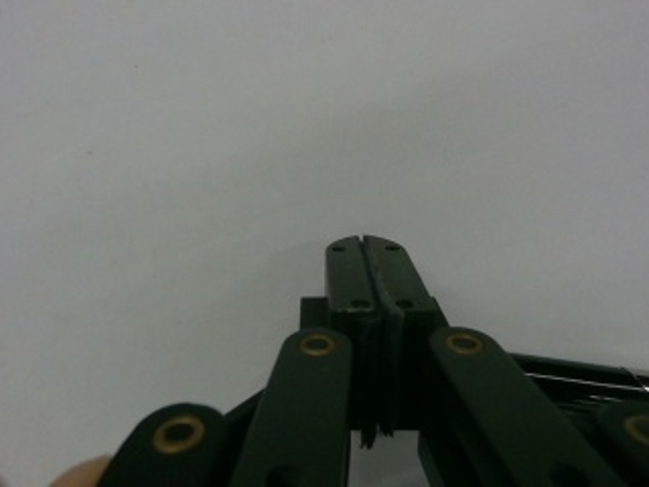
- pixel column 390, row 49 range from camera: 15 cm.
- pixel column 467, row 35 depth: 14 cm.
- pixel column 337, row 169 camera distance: 13 cm.
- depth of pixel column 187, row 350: 12 cm.
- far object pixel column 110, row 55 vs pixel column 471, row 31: Pixel column 110, row 55.
